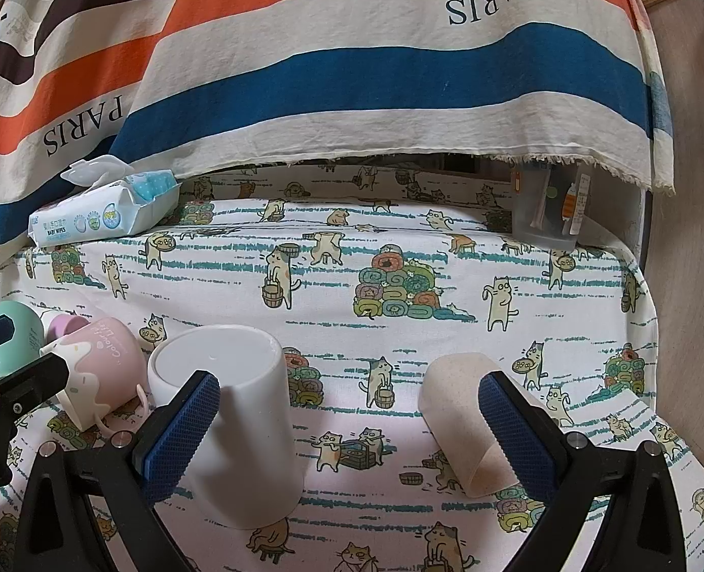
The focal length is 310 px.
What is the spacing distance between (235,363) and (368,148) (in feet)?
0.742

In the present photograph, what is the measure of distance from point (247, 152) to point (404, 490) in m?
0.342

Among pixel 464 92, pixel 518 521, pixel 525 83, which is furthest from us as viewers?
pixel 464 92

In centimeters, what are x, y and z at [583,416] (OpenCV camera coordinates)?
(23.8, 13.5, 23.4)

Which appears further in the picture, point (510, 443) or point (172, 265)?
point (172, 265)

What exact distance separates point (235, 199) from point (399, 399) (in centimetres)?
32.4

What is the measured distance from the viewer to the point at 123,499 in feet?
0.137

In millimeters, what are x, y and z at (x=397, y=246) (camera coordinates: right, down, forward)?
(38, -33, 258)

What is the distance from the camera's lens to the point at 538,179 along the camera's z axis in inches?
9.38

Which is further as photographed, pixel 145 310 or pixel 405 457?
pixel 145 310

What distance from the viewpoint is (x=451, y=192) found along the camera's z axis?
0.394 metres

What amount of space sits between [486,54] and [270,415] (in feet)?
1.088

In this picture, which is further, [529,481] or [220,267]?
[220,267]

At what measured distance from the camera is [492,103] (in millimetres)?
226

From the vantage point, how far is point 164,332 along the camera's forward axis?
0.945 feet

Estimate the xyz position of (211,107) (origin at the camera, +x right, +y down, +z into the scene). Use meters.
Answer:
(-0.158, -0.201, 0.283)

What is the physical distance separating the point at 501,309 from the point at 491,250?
0.057 meters

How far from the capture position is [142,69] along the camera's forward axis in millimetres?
261

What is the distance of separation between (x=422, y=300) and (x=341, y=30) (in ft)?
0.885

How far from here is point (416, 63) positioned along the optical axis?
23.6 centimetres

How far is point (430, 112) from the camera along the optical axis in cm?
25.8

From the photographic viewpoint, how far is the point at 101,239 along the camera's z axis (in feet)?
0.860

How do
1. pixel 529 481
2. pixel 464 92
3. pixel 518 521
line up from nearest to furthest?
pixel 529 481, pixel 518 521, pixel 464 92
